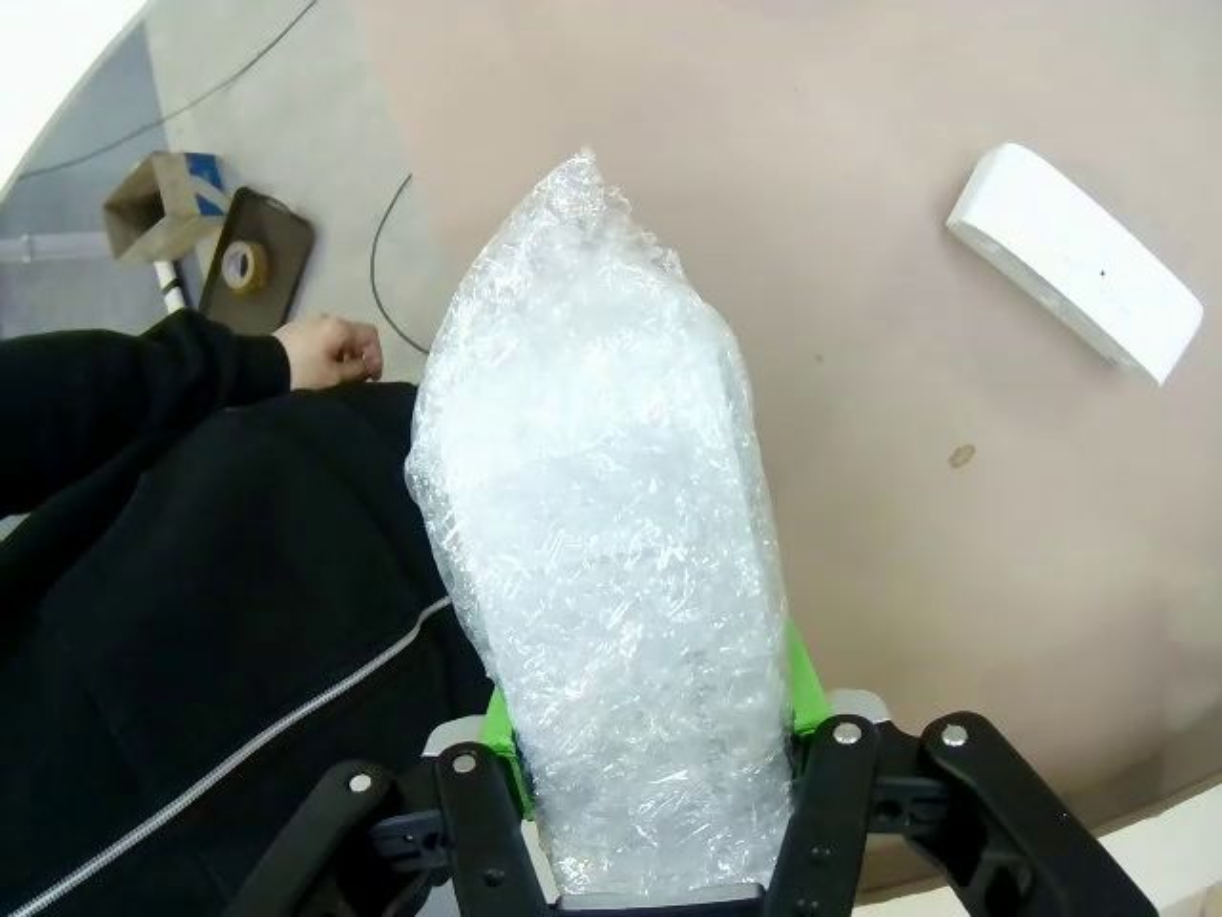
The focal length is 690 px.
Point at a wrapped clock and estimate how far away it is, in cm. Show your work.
Location: (602, 574)
Edges: (435, 561), (769, 500)
Apparent span = sqrt((769 - 435)^2 + (561 - 500)^2) = 340 px
True span: about 5.4 cm
Distance = focal length * true span / apparent span = 690 * 5.4 / 340 = 11.0 cm
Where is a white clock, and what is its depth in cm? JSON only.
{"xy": [1074, 258], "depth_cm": 25.1}
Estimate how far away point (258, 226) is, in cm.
141.5
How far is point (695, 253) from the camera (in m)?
0.36
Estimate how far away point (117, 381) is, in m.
0.37
